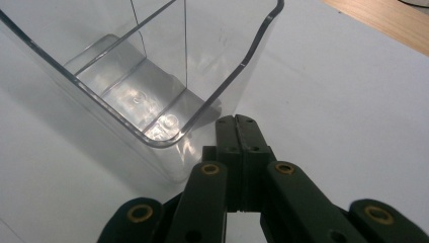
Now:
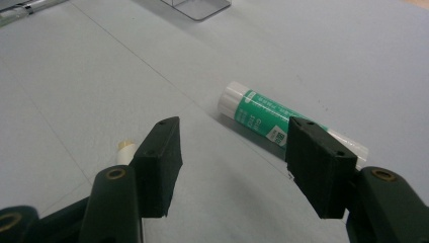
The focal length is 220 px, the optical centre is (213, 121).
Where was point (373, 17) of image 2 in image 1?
[325, 55]
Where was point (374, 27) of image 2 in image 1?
[325, 75]
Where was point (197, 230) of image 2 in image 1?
out of view
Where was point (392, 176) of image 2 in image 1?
on the gripper
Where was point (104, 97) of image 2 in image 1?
out of view
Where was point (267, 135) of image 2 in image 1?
out of view
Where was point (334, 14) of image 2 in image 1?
[275, 53]
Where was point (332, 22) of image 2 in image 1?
[271, 70]
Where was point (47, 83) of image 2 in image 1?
out of view
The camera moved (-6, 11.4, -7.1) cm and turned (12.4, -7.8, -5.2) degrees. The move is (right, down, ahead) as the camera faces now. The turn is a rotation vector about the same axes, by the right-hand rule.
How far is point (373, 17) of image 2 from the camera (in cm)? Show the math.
Match in image 1: (325, 55)
Lens distortion: small
With the camera's turn undone = (325, 55) rotated by (-12.4, 7.8, 5.2) degrees = (364, 113)
Parallax in y = 113 − 17 = 96 px
Pixels from centre = 113 − 121 = -8 px
Depth = (focal length × move down − pixels from centre × move ahead) ÷ parallax = (220 × 11.4 − (-8) × (-7.1)) ÷ 96 = (2508 − 56.8) ÷ 96 = 2451.2 ÷ 96 = 25.5 cm
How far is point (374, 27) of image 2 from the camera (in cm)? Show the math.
Match in image 1: (325, 75)
Lens distortion: small
With the camera's turn undone = (325, 75) rotated by (-12.4, 7.8, 5.2) degrees = (365, 134)
Parallax in y = 134 − 27 = 107 px
Pixels from centre = 134 − 121 = 13 px
Depth = (focal length × move down − pixels from centre × move ahead) ÷ parallax = (220 × 11.4 − 13 × (-7.1)) ÷ 107 = (2508 − (-92.3)) ÷ 107 = 2600.3 ÷ 107 = 24.3 cm
